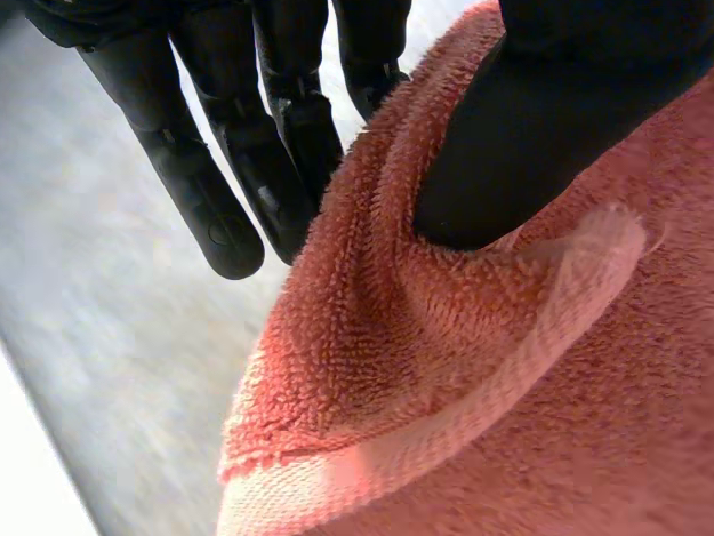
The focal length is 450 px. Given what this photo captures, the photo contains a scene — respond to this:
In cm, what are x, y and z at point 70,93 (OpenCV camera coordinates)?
(-54.4, -33.2, 84.2)

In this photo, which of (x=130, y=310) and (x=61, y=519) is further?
(x=130, y=310)

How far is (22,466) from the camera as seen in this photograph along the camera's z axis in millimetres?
535

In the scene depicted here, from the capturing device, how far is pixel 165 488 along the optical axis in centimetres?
52.8

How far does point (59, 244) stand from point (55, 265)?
0.037m

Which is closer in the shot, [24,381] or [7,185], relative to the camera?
[24,381]

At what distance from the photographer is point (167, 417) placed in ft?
1.839

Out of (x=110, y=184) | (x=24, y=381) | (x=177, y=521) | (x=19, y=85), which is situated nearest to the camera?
(x=177, y=521)

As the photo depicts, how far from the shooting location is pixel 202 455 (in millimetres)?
532

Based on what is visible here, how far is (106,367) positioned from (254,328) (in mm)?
219

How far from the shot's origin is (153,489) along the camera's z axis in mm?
531

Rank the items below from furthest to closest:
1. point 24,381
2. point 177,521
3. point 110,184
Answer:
1. point 110,184
2. point 24,381
3. point 177,521

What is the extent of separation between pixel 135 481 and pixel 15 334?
313 millimetres

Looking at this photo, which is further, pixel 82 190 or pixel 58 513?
pixel 82 190

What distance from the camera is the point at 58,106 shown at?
0.833 metres

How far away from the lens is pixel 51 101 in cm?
84.4

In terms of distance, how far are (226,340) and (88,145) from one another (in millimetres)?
474

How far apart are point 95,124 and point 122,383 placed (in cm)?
48.4

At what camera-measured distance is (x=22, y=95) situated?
869 millimetres

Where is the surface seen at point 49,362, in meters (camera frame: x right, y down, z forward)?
(-0.436, 0.135, 0.629)

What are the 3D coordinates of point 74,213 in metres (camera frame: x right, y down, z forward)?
(-0.460, -0.089, 0.724)

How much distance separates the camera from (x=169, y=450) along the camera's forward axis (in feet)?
1.783

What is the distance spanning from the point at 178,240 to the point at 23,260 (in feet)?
0.915
